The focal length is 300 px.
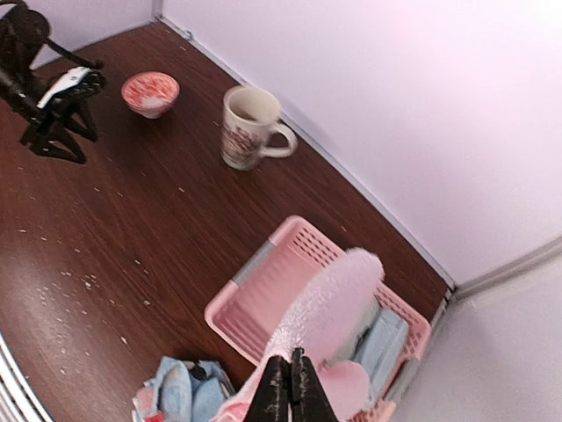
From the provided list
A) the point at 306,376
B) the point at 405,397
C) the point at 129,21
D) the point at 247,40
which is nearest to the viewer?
the point at 306,376

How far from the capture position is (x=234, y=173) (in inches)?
21.82

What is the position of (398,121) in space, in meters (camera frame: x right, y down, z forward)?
(0.208, -0.161, 0.507)

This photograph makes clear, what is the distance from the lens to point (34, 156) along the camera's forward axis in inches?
17.47

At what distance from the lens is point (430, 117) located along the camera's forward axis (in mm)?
457

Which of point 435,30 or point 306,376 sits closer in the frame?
point 306,376

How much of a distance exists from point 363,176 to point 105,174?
1.722 ft

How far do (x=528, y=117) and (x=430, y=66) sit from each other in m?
0.178

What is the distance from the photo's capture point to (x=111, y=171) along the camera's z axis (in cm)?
48.3

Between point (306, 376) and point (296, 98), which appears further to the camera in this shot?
point (296, 98)

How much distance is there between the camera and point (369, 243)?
1.850ft

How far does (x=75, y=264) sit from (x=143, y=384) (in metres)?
0.215

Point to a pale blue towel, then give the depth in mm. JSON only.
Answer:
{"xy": [384, 341], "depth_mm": 403}

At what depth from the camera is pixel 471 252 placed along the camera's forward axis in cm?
53.2

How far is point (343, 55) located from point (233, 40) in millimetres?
321

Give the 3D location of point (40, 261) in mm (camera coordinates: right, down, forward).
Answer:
(-402, 86, 369)

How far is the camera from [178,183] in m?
0.512

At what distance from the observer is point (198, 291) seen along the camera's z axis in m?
0.434
